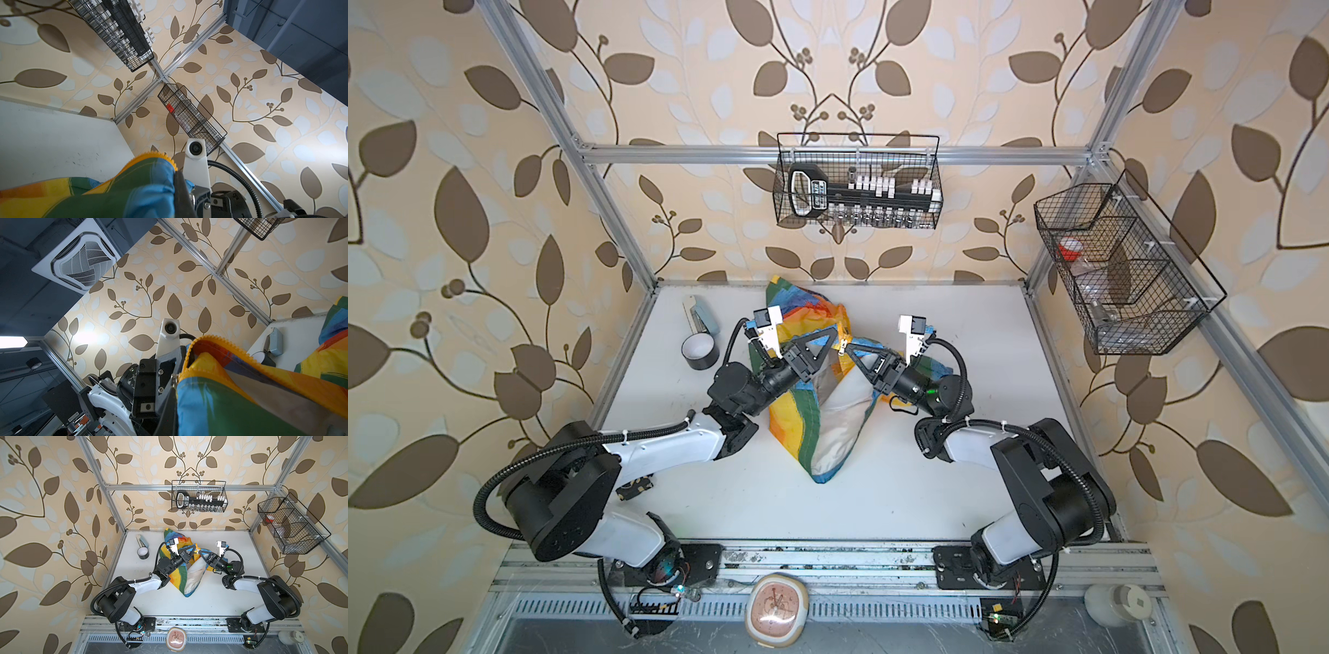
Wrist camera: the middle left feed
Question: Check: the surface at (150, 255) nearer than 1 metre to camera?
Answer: yep

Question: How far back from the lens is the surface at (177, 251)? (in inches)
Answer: 31.8 inches from the camera.

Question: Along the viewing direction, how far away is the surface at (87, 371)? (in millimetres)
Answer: Roughly 727 millimetres from the viewpoint.

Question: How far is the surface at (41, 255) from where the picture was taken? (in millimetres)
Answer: It's roughly 1517 millimetres from the lens.

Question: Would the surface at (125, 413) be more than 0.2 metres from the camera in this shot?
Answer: yep

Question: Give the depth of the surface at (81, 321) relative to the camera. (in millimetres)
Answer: The camera is 755 millimetres from the surface at (81, 321).

